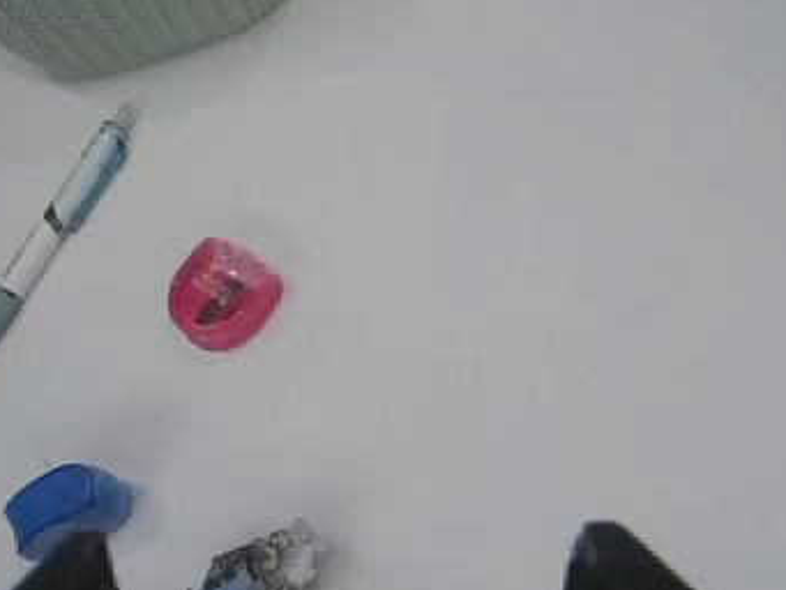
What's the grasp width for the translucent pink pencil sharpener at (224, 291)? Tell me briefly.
It measures about 3.8 cm.
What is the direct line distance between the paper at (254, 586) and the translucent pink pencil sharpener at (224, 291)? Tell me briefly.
approx 11.1 cm
